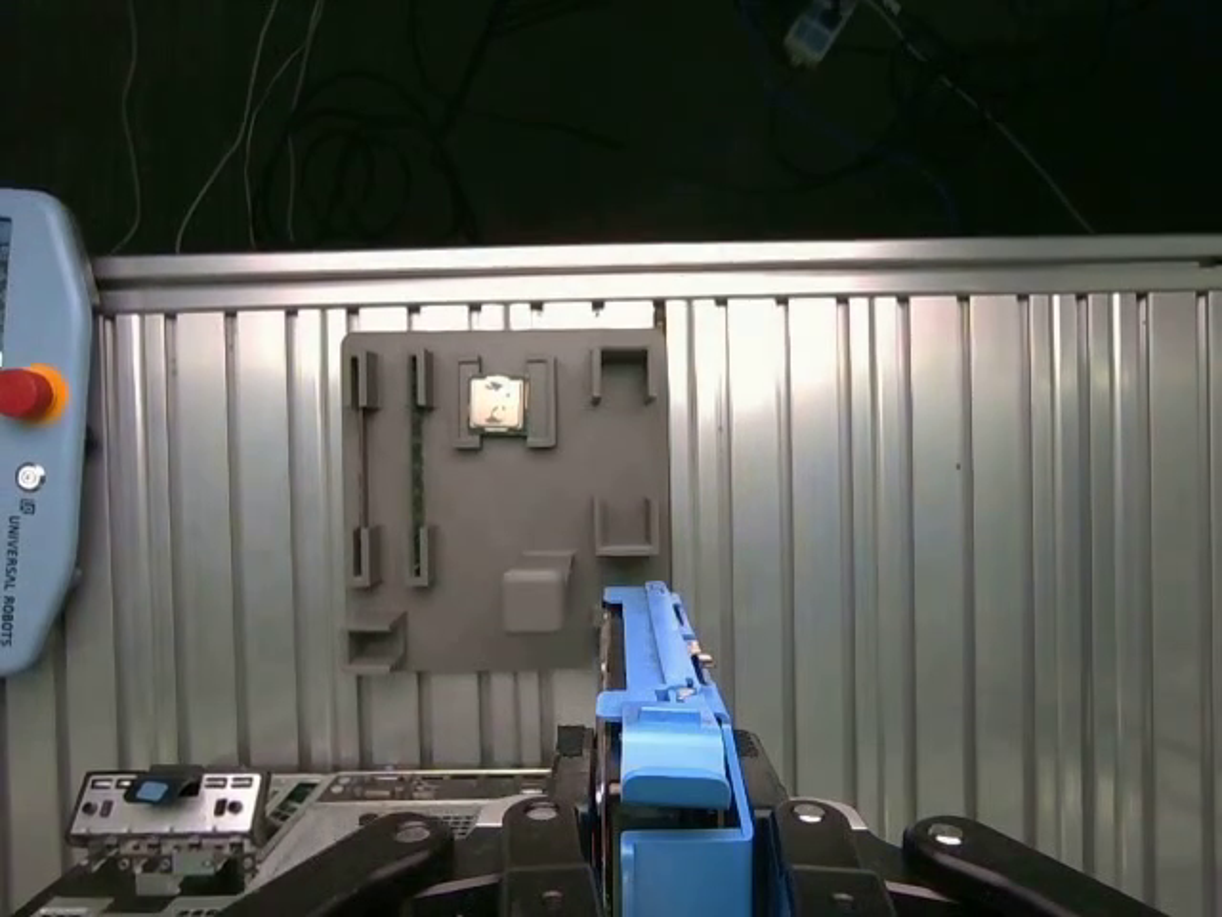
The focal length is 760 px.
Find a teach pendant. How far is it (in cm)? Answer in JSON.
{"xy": [29, 421], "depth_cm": 45.1}
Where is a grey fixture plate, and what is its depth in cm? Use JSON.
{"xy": [508, 499], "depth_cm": 48.0}
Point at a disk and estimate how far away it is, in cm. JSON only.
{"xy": [657, 709], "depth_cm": 13.4}
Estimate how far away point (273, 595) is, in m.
0.492
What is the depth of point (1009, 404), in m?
0.495
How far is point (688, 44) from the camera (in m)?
1.315
